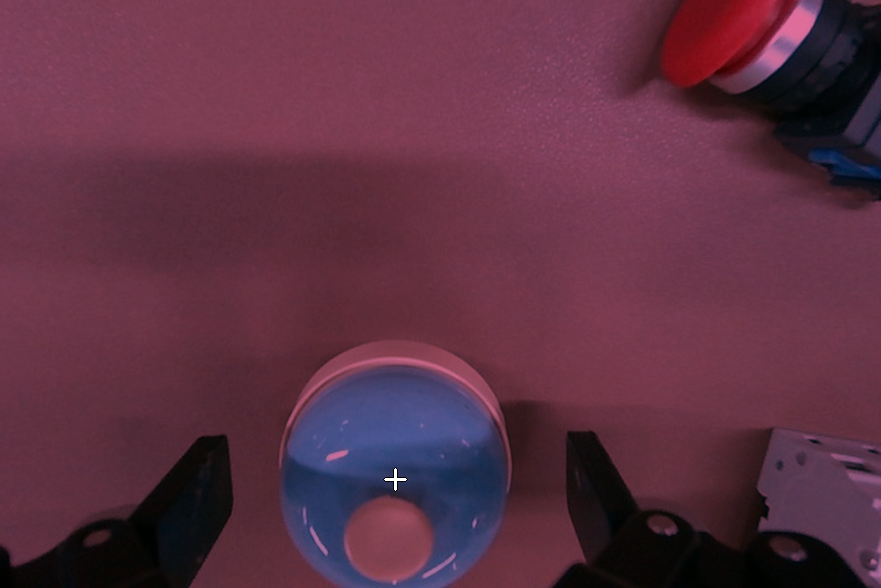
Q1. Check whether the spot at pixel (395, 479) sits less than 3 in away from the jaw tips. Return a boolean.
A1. true

